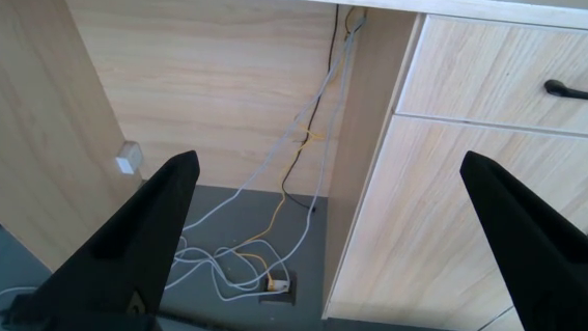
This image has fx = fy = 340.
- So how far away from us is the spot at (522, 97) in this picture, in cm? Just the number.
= 37.1
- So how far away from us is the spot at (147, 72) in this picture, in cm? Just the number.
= 104.1
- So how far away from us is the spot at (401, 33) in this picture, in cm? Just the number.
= 40.7
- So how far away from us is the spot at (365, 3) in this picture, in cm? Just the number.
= 32.4
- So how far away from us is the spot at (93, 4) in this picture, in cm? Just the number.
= 91.6
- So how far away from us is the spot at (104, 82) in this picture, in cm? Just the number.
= 108.8
